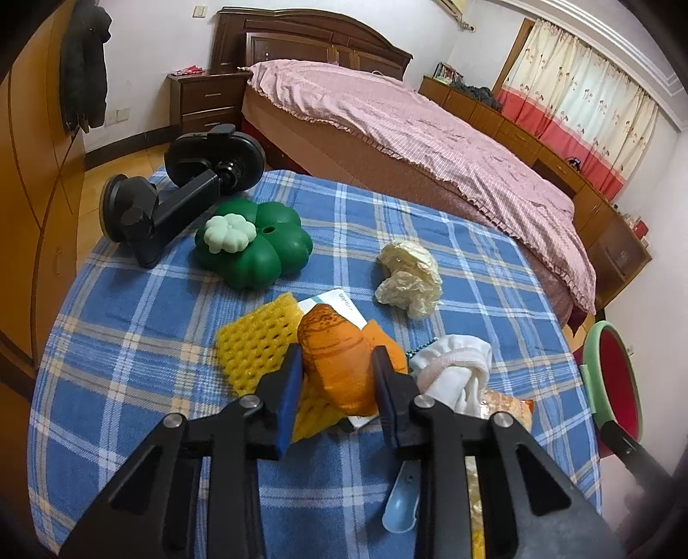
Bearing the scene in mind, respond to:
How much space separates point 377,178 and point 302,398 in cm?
88.6

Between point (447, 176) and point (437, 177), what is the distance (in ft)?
0.107

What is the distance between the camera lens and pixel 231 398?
0.456 ft

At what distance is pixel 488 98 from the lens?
2132 millimetres

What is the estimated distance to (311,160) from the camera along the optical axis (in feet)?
3.545

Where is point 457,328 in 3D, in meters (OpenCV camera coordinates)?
(0.106, 0.040, 0.223)

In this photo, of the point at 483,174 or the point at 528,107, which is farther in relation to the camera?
the point at 528,107

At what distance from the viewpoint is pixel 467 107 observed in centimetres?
232.1

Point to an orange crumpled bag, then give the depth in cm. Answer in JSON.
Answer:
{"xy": [336, 357], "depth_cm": 10.6}

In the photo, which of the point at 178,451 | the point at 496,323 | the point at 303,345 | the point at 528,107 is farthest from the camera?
the point at 528,107

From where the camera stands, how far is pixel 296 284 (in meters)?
0.207

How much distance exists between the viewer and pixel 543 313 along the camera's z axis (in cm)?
28.3

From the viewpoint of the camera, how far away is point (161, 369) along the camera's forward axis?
0.134 m

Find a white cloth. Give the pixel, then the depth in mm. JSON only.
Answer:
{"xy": [456, 370], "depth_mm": 133}

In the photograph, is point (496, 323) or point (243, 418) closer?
point (243, 418)

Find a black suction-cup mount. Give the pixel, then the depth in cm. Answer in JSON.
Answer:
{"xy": [172, 202], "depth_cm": 17.0}

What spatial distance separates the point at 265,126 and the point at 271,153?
6.29 inches

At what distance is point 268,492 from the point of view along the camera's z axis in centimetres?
10.9

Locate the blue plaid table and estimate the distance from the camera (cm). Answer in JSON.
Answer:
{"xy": [129, 344], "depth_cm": 13.4}

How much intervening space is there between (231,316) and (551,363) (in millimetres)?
336

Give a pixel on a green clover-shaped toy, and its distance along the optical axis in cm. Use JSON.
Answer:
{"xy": [254, 245], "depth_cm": 18.2}

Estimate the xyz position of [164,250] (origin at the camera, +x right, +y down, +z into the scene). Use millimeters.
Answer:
(-152, -30, 191)

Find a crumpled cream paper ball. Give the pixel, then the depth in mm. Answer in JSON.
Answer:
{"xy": [409, 280], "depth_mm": 202}
